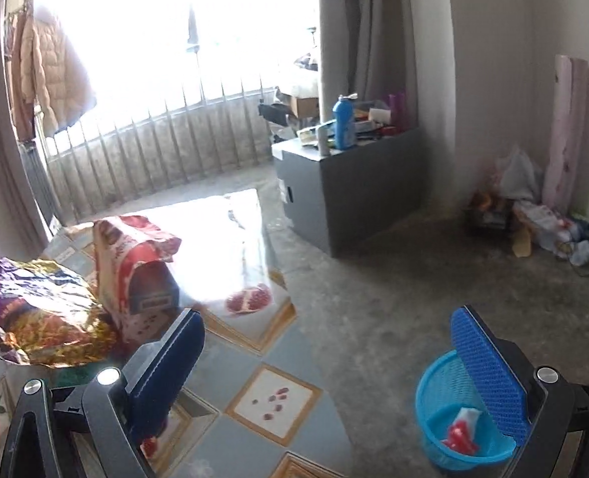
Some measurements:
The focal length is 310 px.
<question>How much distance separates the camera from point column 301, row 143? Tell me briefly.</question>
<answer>Roughly 1162 mm from the viewpoint.</answer>
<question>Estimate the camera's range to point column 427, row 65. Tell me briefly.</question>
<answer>Depth: 1097 mm.</answer>
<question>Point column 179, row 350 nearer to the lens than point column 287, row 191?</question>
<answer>Yes</answer>
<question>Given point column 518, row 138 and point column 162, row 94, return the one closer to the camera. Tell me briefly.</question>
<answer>Going with point column 518, row 138.</answer>
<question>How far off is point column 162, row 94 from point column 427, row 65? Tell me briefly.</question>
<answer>Estimated: 1825 mm.</answer>
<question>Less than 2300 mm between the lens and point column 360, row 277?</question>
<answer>Yes</answer>
